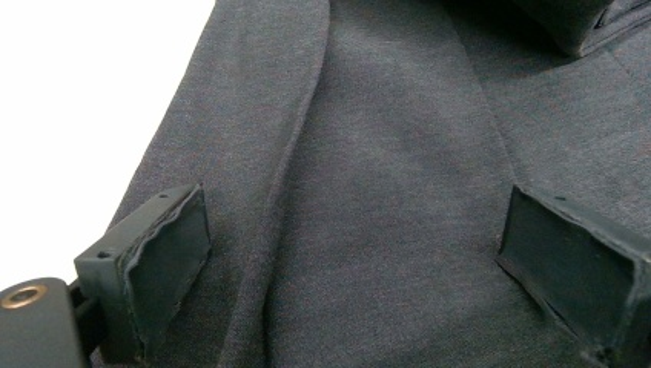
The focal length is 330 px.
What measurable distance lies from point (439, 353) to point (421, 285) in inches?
0.71

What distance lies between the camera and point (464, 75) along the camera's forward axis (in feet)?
0.52

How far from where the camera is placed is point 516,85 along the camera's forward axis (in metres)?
0.16

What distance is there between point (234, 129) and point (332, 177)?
0.04 meters

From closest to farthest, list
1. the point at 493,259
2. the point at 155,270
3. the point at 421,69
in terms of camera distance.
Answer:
the point at 155,270, the point at 493,259, the point at 421,69

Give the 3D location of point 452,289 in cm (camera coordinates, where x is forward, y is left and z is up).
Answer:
(9.6, -3.7, -3.0)

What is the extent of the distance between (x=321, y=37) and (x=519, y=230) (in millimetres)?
122

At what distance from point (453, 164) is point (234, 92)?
9.5 centimetres

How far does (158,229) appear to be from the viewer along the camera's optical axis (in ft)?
0.24

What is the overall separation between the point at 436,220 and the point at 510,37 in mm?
122

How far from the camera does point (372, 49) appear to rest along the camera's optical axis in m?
0.16

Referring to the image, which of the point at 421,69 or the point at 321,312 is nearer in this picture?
the point at 321,312

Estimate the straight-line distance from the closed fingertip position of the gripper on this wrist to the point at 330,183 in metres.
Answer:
0.01

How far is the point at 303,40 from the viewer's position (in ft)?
0.53

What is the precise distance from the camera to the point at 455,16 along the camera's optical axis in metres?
0.18

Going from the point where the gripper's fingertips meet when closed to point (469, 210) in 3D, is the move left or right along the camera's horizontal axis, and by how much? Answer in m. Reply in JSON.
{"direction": "right", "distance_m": 0.039}

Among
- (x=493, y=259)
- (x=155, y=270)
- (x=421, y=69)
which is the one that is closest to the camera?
(x=155, y=270)

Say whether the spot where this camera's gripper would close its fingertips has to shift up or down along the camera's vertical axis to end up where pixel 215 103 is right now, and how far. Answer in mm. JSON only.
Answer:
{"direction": "up", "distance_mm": 41}

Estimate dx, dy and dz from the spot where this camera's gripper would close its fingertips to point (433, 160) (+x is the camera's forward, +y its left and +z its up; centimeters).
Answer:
(1.1, -3.1, 1.6)

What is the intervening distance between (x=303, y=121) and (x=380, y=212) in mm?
48

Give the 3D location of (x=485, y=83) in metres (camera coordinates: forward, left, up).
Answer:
(0.159, -0.077, 0.048)

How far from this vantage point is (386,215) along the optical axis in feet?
0.36

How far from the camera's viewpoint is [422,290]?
96 millimetres

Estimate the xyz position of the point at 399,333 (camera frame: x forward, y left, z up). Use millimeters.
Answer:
(91, -20, -41)

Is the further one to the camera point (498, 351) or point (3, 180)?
point (3, 180)

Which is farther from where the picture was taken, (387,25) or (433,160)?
(387,25)

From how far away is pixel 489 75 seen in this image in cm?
16.2
